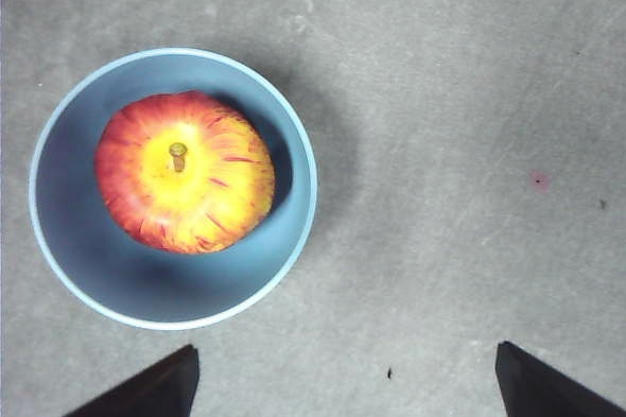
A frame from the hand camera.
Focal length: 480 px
Figure out whether the bowl located at (65, 257) lies left or right of the hand. Answer: left
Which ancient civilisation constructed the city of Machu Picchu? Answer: Machu Picchu was constructed by the Inca civilisation.
How far is it, along the gripper's heading, from the fingertips to the bowl located at (65, 257), in cm? Leave out the unit. Answer: 8.1
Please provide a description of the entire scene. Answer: The scene is viewed from above and shows a mottled grey surface with a few small dark specks and a faint pinkish mark. A round blue container at the left holds a red and yellow fruit-like object with a short stem. Two dark gripper fingers protrude into view along the bottom edge.
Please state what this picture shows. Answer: The picture shows a red and yellow apple, possibly artificial, resting inside a blue bowl on a grey surface.
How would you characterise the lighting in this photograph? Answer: Bright, with soft shadows
